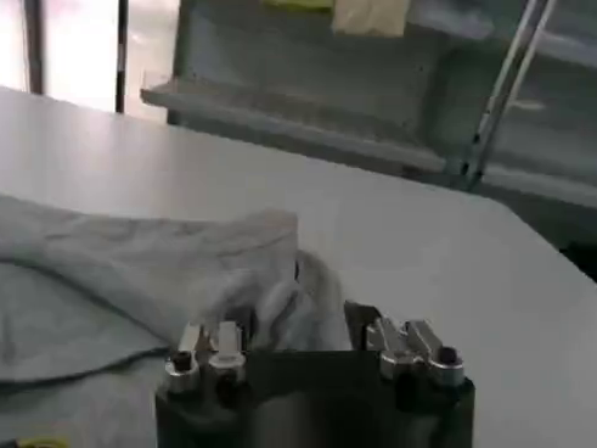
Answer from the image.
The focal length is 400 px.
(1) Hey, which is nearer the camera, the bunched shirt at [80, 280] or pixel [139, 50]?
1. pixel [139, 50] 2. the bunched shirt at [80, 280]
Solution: 2.
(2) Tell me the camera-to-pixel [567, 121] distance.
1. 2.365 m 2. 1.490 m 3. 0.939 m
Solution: 2.
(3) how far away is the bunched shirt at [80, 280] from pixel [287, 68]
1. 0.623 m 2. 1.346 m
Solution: 2.
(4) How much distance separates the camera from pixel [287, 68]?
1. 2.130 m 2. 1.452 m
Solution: 2.
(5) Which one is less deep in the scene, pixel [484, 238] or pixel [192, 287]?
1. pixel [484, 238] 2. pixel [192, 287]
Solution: 2.
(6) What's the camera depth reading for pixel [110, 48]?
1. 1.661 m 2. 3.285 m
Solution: 1.
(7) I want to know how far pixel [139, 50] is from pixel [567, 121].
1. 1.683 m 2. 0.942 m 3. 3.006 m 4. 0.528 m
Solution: 1.
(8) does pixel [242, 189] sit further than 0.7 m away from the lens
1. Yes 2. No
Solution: 2.
